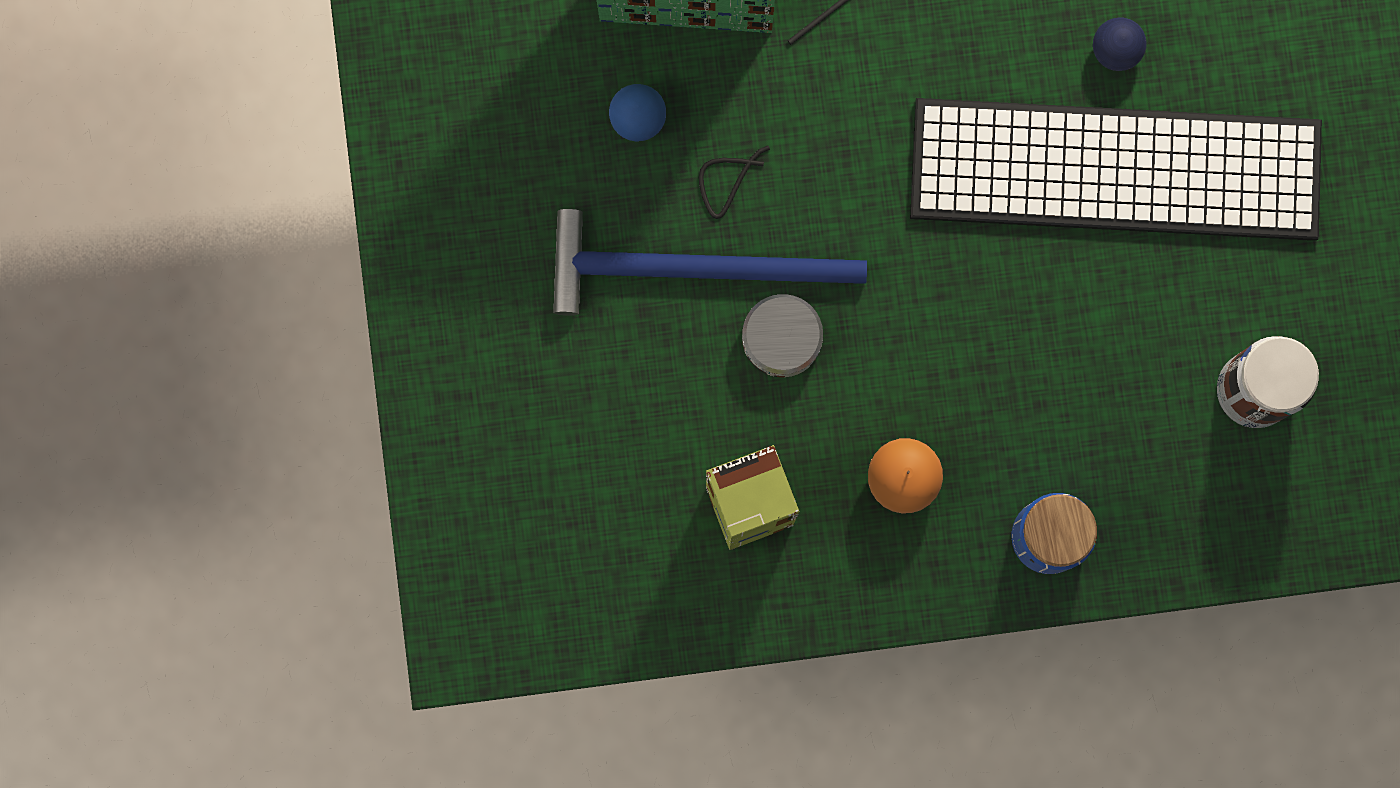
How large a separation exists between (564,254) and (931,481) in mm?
455

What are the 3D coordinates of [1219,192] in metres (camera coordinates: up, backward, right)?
(0.214, -2.823, 0.553)

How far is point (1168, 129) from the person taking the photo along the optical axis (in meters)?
2.832

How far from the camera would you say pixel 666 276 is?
281.6cm

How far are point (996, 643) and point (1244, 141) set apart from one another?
2.809 ft

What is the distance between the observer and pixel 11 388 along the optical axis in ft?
11.359

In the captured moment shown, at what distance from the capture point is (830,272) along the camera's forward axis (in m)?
2.806

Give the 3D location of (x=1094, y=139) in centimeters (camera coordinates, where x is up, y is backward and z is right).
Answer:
(27.1, -283.1, 42.1)

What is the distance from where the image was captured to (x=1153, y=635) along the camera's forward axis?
11.220 feet

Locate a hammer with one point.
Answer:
(679, 265)

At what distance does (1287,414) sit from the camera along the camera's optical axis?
8.845 feet

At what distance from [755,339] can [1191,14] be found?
0.594 meters

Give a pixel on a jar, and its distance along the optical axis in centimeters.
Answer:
(1267, 382), 268.1 centimeters

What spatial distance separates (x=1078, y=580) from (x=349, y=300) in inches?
44.96

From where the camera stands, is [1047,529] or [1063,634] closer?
[1047,529]

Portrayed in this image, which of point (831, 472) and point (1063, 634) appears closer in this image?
point (831, 472)

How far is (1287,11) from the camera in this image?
2.865 meters

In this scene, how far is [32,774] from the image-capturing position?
133.93 inches
